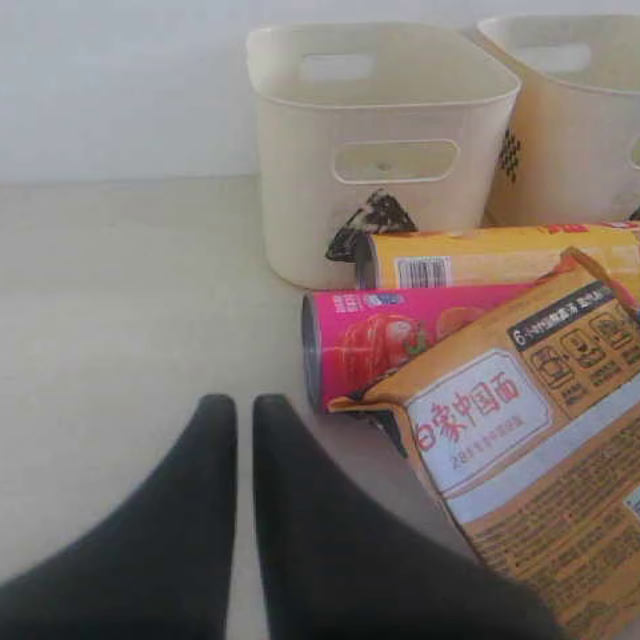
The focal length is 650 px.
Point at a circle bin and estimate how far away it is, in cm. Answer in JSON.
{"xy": [384, 119], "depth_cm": 40.3}
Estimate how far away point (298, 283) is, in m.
0.50
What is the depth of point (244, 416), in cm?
10.7
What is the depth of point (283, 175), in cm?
44.4
